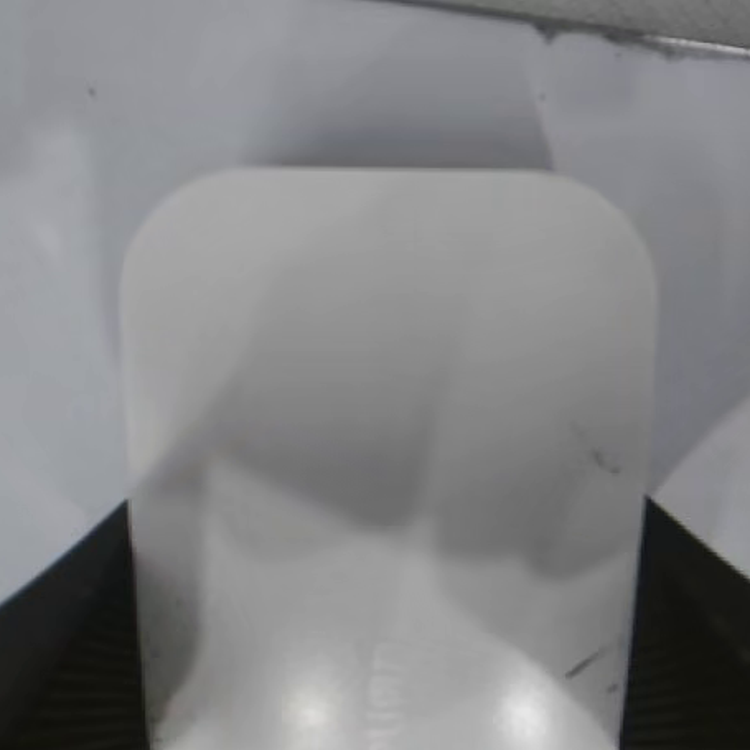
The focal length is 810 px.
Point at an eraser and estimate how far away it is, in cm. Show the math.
Position in the image: (388, 412)
Edges: (134, 478), (643, 478)
Size in the image = 643 − 134 = 509 px
Real size ≈ 5.9 cm
Depth = focal length × real size / size in the image = 810 × 5.9 / 509 = 9.4 cm
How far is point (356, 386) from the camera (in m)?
0.092
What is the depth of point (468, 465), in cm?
9.4
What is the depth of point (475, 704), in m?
0.099
